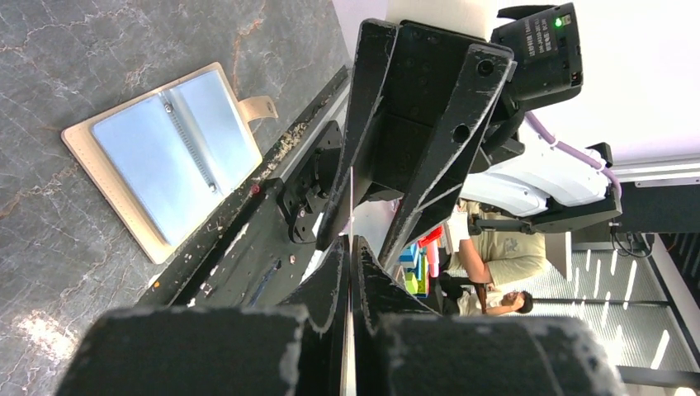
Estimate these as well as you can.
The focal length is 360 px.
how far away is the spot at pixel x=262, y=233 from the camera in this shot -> Approximately 37.2 cm.
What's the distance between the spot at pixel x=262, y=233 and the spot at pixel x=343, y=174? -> Approximately 21.8 cm.
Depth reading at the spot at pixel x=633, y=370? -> Approximately 333.1 cm.
